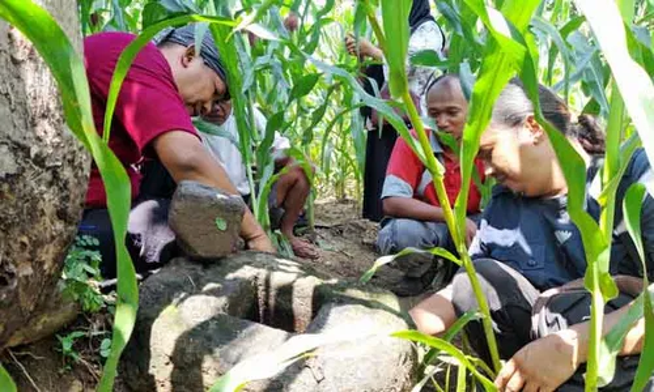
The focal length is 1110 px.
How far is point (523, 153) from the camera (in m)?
3.13
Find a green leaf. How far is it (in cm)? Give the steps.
Location: (403, 254)
Edge pixels: (359, 280), (449, 251)
Apparent size = √((449 - 359)² + (280 - 251)²) = 95 px
Physical size ≈ 25.4 cm
Depth = focal length · physical size / apparent size = 1110 · 25.4 / 95 = 296.8 cm
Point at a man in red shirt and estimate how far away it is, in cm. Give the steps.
Location: (156, 137)
Edge pixels: (151, 268), (169, 30)
Apparent size = √((169 - 151)² + (268 - 30)²) = 239 px
Physical size ≈ 73.8 cm
Depth = focal length · physical size / apparent size = 1110 · 73.8 / 239 = 342.8 cm
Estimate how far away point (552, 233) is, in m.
3.27
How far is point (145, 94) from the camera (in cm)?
336.7
